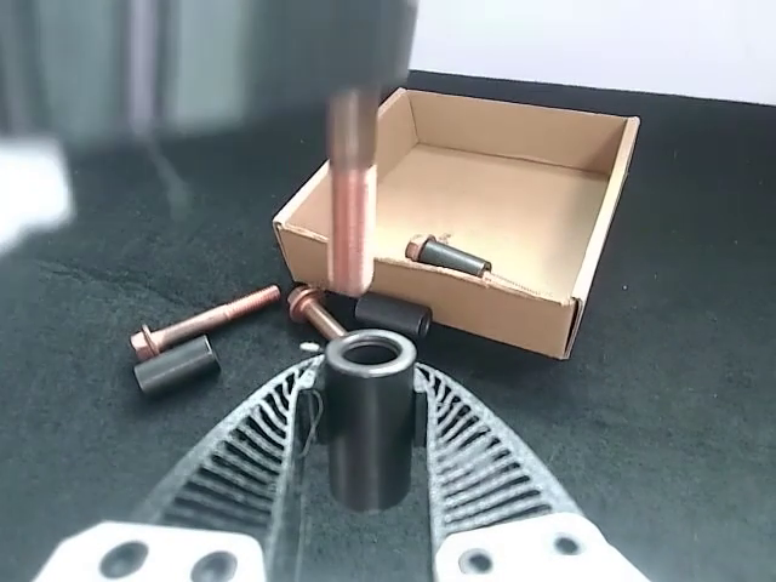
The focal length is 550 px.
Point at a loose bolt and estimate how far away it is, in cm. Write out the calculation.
Pixel: (207, 318)
Opposite edges: (134, 347), (274, 285)
Apparent span = √((274 - 134)² + (347 - 285)²) = 153 px
Physical span ≈ 7.8 cm
Distance from the camera = focal length · physical span / apparent span = 550 · 7.8 / 153 = 28.0 cm
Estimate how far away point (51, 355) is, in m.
0.31
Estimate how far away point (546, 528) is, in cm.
7.9
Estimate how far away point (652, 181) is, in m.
0.36
